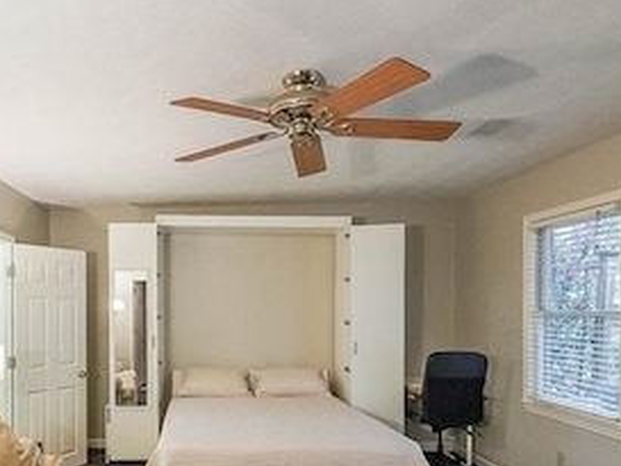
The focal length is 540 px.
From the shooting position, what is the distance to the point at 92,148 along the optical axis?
10.7 feet

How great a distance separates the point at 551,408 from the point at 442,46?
2884 mm

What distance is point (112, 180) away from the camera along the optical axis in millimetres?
4019

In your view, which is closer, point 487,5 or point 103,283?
point 487,5

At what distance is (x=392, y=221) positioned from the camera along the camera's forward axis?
18.1 feet

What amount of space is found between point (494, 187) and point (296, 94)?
322cm

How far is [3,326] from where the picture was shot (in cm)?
367

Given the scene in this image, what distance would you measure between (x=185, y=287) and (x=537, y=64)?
11.4 feet

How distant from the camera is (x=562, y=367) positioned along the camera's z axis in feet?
13.8

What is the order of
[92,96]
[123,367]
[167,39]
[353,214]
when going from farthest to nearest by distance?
[353,214]
[123,367]
[92,96]
[167,39]

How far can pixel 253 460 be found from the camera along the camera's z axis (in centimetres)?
286

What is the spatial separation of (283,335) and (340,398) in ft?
2.67

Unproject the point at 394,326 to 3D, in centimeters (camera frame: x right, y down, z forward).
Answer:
(66, 85, 495)

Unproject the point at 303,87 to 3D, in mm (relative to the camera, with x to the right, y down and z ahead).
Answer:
(-70, -565, 2355)

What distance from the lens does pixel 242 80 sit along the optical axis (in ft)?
8.12

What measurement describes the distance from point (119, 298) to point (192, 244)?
982 mm

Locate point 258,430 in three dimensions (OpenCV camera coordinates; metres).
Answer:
(-0.35, 1.27, 3.31)

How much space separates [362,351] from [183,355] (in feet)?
5.55

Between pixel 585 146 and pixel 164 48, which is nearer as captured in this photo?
pixel 164 48

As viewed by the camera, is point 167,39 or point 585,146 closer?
point 167,39

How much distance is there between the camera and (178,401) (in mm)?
4333

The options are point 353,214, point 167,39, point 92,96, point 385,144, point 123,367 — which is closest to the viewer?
point 167,39

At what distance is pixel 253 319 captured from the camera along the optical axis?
5.26 m
